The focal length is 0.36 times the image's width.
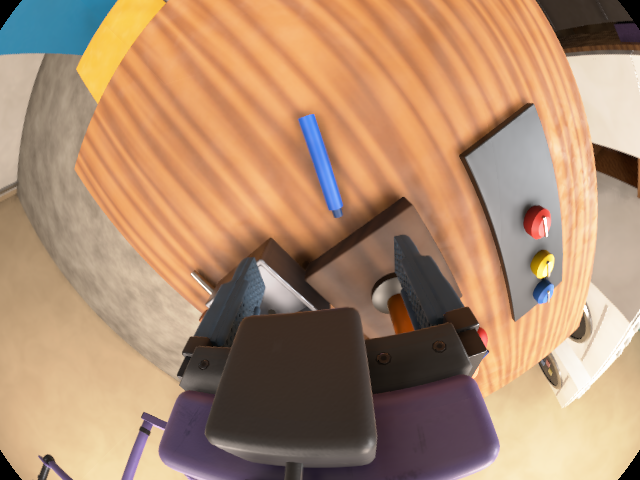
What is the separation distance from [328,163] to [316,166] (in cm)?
1.2

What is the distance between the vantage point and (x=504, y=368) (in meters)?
0.431

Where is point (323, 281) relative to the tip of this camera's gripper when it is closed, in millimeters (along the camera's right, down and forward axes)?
(0, 29, 94)

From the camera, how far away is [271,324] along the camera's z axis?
0.053 metres

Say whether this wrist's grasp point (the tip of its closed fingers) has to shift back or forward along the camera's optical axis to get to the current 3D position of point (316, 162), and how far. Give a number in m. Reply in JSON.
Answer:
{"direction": "forward", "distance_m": 0.052}

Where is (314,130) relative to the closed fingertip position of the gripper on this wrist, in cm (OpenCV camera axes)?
(-0.9, -11.7, 3.8)

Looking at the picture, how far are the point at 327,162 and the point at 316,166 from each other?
0.011 m

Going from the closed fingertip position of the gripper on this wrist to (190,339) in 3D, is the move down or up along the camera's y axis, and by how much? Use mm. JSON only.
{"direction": "down", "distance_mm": 30}

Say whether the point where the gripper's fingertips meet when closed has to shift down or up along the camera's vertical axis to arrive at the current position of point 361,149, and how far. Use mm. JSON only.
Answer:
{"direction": "up", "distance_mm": 107}

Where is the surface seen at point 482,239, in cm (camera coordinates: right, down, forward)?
(21.7, -0.1, 25.6)

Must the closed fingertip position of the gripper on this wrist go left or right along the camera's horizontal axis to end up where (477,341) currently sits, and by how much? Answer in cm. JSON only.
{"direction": "right", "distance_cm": 5.3}

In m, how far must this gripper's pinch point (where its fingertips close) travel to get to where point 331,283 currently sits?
0.101

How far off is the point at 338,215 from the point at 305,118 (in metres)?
0.102

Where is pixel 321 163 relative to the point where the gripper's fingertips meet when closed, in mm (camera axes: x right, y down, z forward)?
(-2, -88, 51)

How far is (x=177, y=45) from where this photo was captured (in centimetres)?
15.7

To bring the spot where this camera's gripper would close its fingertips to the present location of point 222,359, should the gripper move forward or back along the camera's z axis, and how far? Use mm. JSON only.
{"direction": "back", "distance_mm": 89}

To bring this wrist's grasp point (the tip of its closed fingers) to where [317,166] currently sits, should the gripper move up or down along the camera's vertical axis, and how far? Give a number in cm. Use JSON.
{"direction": "up", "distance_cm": 8.6}

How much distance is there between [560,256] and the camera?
24.9 centimetres

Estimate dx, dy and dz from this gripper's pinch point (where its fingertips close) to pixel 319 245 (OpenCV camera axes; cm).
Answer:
(-0.4, -1.0, 10.8)

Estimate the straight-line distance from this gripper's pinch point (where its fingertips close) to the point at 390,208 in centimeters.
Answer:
11.6
